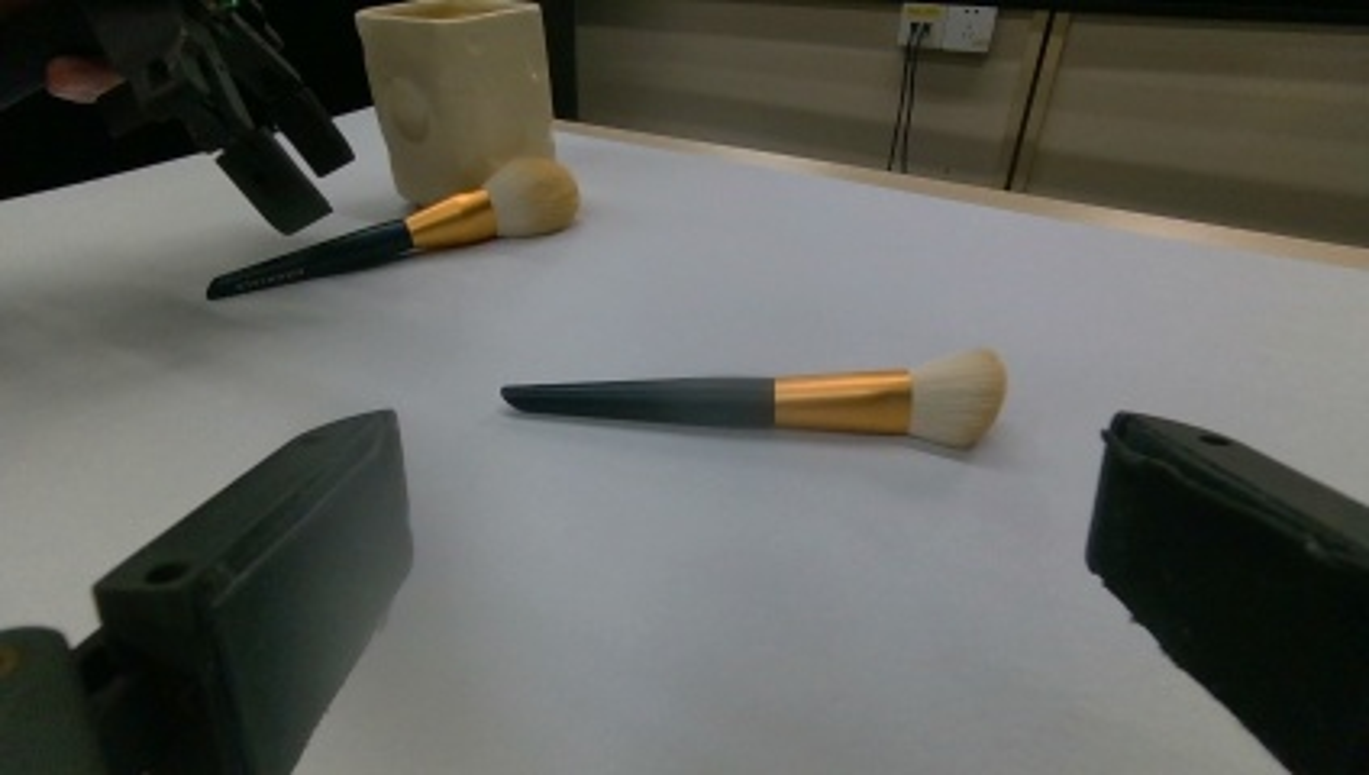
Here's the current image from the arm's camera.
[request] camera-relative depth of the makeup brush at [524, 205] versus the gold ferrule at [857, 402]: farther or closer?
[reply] Farther.
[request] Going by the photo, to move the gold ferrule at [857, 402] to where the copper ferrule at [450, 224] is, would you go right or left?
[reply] Left.
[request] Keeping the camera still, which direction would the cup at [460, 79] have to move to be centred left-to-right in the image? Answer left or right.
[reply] Right.
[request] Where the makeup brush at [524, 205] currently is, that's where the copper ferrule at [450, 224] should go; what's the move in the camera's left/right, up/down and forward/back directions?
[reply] Right: 37 millimetres; up: 13 millimetres; forward: 10 millimetres.
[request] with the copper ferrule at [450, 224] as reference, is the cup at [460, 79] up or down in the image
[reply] Up.
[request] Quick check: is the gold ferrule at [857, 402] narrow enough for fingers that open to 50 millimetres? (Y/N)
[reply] Y.
